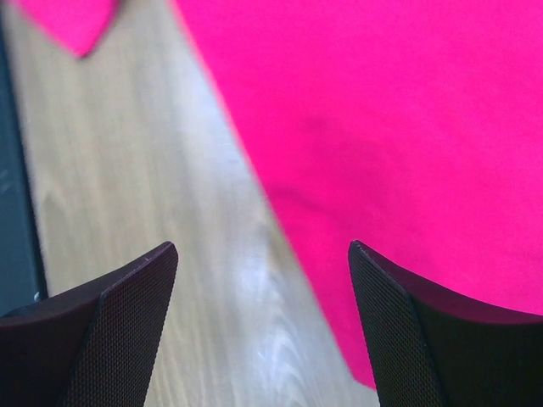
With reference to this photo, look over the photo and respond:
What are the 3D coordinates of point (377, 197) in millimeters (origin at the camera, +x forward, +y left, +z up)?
(213, -66, 5)

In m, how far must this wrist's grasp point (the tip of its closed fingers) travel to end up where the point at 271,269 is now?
0.084

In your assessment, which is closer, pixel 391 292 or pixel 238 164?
pixel 391 292

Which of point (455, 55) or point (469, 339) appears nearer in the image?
point (469, 339)

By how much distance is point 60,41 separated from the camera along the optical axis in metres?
0.261

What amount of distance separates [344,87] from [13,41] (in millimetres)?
274

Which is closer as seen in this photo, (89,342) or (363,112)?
(89,342)

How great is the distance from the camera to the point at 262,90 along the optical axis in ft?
0.745

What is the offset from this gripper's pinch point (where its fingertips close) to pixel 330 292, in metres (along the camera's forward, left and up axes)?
(0.071, -0.043, -0.038)

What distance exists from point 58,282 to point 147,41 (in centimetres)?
20.3

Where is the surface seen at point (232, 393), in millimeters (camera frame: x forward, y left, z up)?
(237, 30, -135)

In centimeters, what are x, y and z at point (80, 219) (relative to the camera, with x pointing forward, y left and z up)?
(26.2, 15.4, -1.1)

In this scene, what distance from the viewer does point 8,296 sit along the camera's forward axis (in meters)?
0.277

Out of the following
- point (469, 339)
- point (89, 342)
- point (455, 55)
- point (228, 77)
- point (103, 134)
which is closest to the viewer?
point (469, 339)

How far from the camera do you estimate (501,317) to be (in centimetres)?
6.5

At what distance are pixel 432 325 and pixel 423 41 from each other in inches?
7.60

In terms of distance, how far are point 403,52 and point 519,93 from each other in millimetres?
71

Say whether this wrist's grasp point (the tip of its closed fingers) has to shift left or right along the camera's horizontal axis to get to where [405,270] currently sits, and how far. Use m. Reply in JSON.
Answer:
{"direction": "right", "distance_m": 0.048}

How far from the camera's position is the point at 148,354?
0.386 feet

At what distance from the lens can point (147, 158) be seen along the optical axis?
0.249 metres

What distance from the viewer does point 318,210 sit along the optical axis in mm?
221

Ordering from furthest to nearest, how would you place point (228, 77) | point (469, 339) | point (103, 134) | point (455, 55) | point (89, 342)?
point (103, 134) → point (228, 77) → point (455, 55) → point (89, 342) → point (469, 339)

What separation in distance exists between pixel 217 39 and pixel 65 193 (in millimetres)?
170

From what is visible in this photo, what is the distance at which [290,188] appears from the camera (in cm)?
22.5

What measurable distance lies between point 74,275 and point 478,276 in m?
0.291

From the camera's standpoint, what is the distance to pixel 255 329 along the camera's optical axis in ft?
0.764

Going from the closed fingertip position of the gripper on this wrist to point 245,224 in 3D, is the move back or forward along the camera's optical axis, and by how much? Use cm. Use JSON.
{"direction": "forward", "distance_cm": 8.4}
